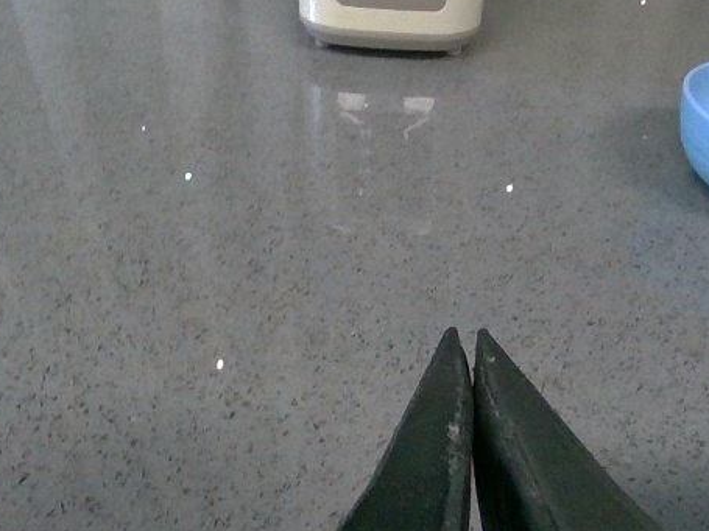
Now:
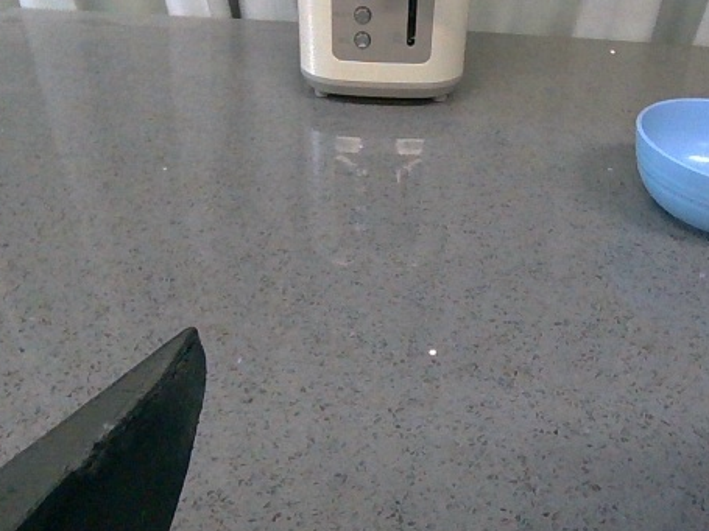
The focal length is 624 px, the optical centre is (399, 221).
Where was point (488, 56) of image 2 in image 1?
[507, 5]
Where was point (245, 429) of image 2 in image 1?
[224, 452]
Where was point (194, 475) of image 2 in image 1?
[161, 512]
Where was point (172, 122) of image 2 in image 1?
[155, 73]
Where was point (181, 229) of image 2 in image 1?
[159, 200]
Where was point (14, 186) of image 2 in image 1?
out of view
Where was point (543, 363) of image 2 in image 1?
[575, 373]
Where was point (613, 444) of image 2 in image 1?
[659, 478]
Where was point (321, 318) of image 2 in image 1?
[317, 312]
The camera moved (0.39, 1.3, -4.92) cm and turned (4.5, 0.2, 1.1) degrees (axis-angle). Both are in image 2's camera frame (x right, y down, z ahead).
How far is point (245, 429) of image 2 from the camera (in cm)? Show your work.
Match in image 1: (224, 452)
Lens distortion: small
Without the rotation = (224, 452) rotated by (-4.5, -0.2, -1.1) degrees = (221, 513)
Shift in y = 513 - 429 = 84 px
Pixels from centre = 513 - 221 = 292 px
Depth = (focal length * move down - pixels from centre * move ahead) / shift = (624 * 1.3 - 292 * (-4.92)) / 84 = (811.2 - (-1436.64)) / 84 = 2247.84 / 84 = 26.8 cm
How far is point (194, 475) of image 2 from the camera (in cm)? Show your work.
Match in image 1: (161, 512)
Lens distortion: small
Without the rotation = (161, 512) rotated by (-4.5, -0.2, -1.1) degrees = (155, 579)
Shift in y = 579 - 475 = 104 px
Pixels from centre = 579 - 221 = 358 px
Depth = (focal length * move down - pixels from centre * move ahead) / shift = (624 * 1.3 - 358 * (-4.92)) / 104 = (811.2 - (-1761.36)) / 104 = 2572.56 / 104 = 24.7 cm
